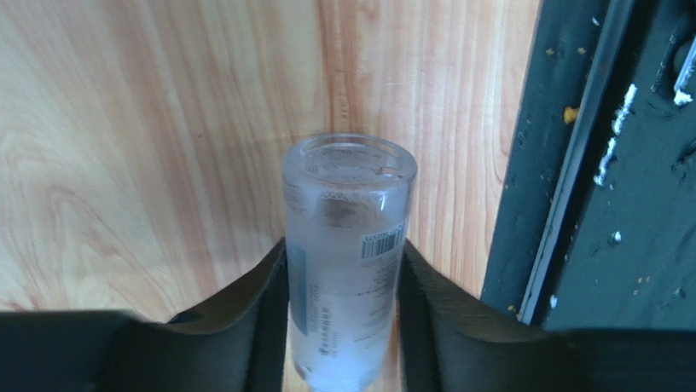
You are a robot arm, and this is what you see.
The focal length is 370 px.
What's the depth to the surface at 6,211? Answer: ~5.2 inches
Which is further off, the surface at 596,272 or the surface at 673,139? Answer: the surface at 596,272
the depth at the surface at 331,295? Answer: ~4.5 inches
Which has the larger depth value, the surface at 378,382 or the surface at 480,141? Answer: the surface at 378,382
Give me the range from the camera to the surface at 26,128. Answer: ~4.6 inches
